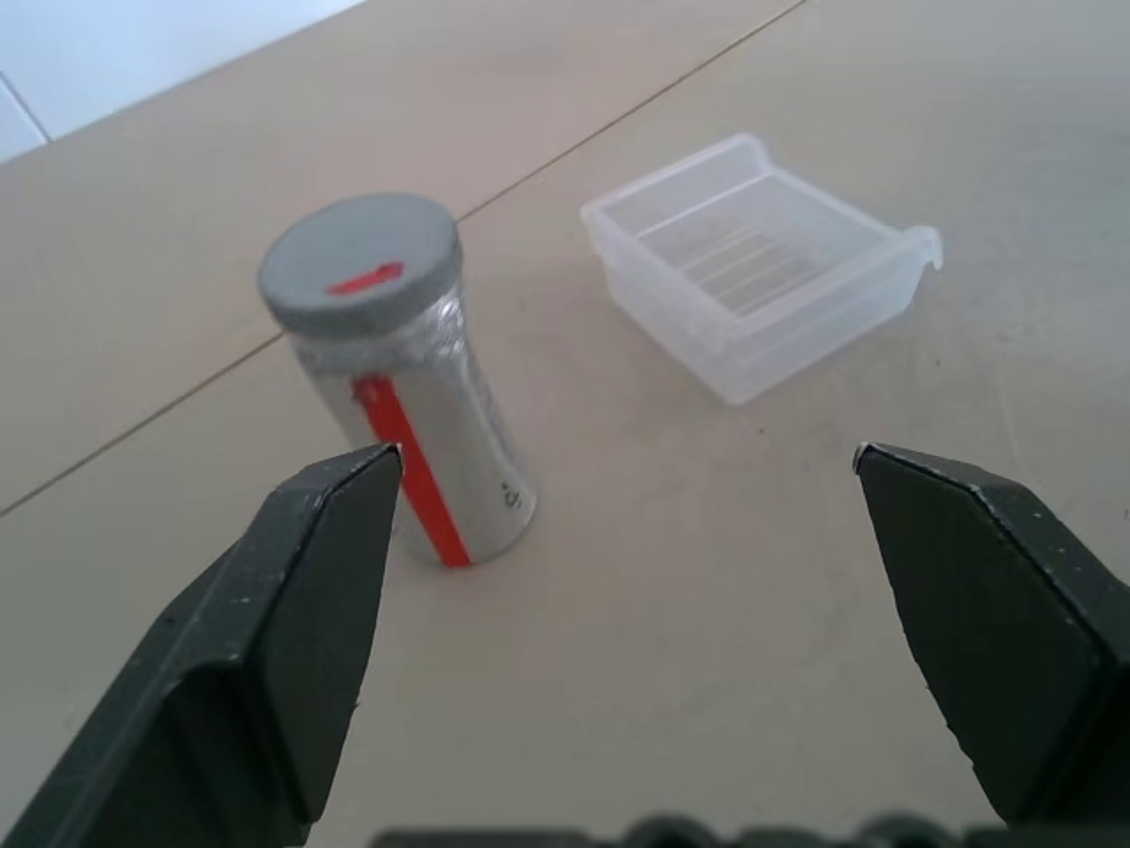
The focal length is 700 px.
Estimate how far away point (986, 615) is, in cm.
7.4
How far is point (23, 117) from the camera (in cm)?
53.6
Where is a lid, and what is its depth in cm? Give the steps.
Location: (371, 260)
Opposite edges: (260, 287), (459, 247)
Size in the image = √((459 - 260)² + (287 - 247)²) = 203 px
Actual size ≈ 4.7 cm
Distance from the camera = focal length · actual size / size in the image = 700 · 4.7 / 203 = 16.2 cm
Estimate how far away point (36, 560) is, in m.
0.26
